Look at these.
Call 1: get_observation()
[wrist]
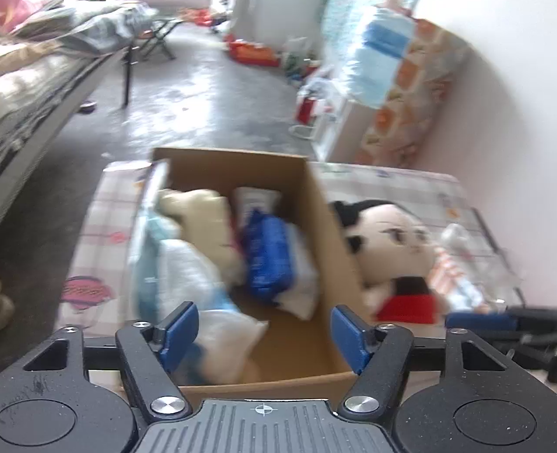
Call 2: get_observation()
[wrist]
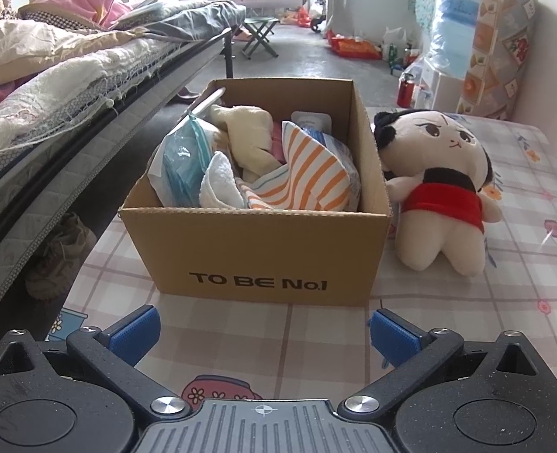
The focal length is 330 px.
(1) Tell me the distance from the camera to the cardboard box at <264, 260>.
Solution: Estimated at 26.2 centimetres.
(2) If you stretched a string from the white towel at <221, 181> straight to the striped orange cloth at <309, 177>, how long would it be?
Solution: It comes to 8.7 centimetres.
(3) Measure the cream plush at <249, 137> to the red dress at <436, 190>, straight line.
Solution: Approximately 22.4 centimetres.
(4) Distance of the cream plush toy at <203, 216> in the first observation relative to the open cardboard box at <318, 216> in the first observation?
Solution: Close to 14.0 centimetres.
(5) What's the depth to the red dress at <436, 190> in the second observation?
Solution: About 30.1 centimetres from the camera.
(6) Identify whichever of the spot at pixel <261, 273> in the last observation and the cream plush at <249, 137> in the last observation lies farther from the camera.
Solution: The cream plush at <249, 137> in the last observation is deeper.
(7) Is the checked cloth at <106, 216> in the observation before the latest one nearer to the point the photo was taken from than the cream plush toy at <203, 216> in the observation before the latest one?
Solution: No
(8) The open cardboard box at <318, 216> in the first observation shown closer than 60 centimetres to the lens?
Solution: Yes
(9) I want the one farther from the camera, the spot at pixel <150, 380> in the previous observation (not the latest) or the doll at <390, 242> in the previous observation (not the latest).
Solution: The doll at <390, 242> in the previous observation (not the latest), by depth.
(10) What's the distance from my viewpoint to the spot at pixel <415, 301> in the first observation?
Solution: About 34.5 centimetres.
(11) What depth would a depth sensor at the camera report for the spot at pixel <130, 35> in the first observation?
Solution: Somewhere near 88.6 centimetres.
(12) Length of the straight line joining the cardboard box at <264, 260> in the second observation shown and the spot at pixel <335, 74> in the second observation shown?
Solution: My estimate is 199.1 centimetres.
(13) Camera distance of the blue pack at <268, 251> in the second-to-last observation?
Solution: The depth is 35.6 centimetres.
